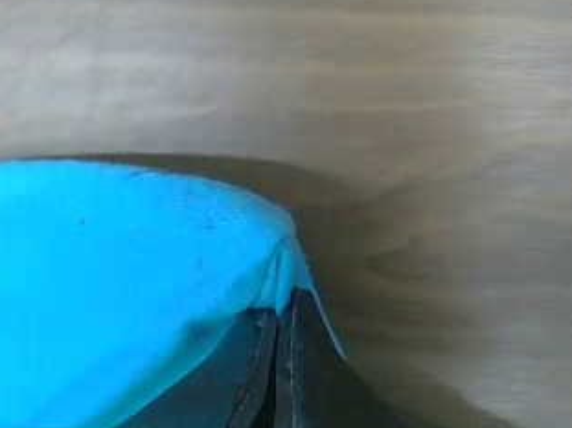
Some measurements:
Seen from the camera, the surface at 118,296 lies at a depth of 18 cm.
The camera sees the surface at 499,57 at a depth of 15 cm.
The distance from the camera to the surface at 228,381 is 10 cm.
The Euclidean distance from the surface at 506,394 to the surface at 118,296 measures 9 cm.
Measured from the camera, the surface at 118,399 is 18 cm away.
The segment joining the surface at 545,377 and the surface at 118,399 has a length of 10 cm.
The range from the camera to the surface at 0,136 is 17 cm.
